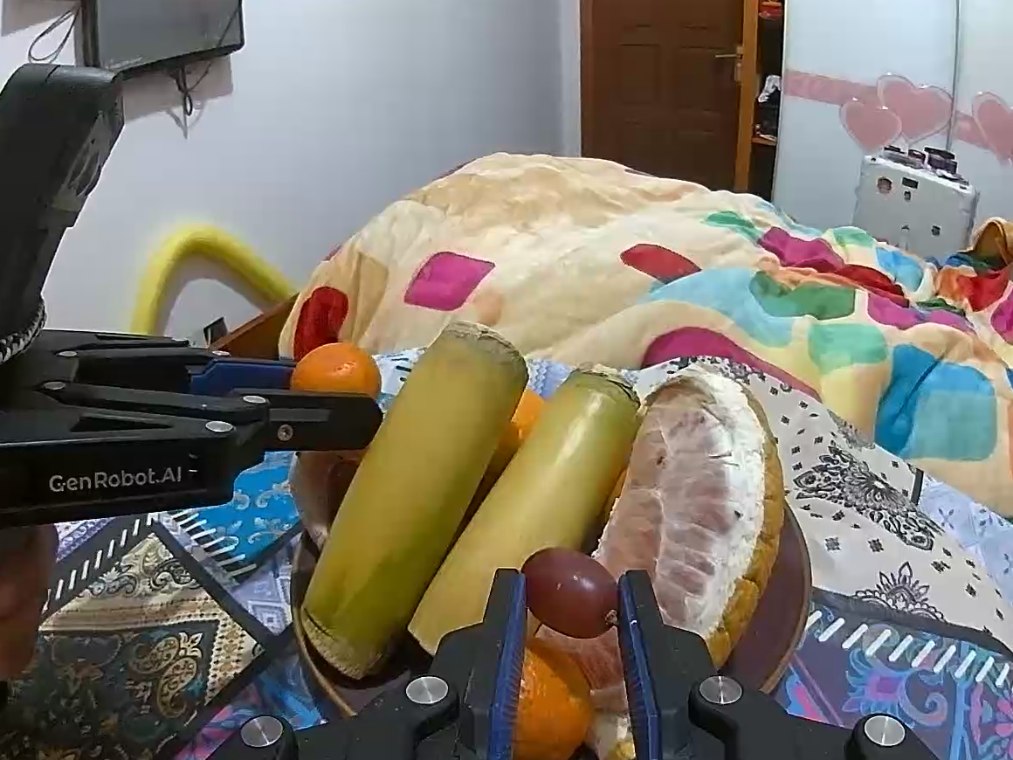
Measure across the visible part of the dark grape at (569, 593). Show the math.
Physical size ~ 2.0 cm
Edges: (569, 549), (569, 635)
Size in the image = 635 - 549 = 86 px
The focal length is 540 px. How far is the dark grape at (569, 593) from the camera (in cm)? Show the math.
Depth = focal length * physical size / size in the image = 540 * 2.0 / 86 = 12.6 cm
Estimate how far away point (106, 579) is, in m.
0.194
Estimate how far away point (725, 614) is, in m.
0.126
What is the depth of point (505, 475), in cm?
17.0
